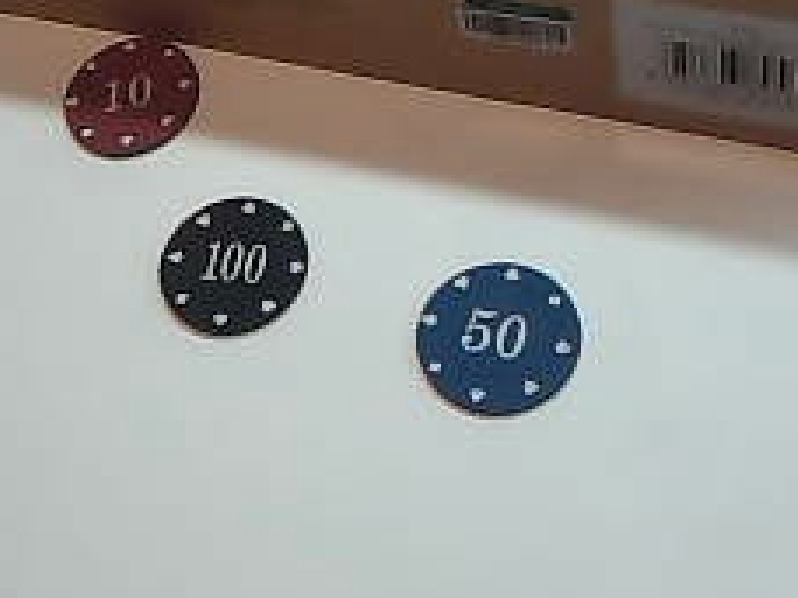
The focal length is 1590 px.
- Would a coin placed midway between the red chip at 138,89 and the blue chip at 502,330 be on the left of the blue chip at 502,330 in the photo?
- yes
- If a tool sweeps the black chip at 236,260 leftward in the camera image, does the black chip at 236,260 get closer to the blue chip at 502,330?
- no
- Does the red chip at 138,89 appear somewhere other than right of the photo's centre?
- yes
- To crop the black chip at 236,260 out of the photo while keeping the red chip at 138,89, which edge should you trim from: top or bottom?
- bottom
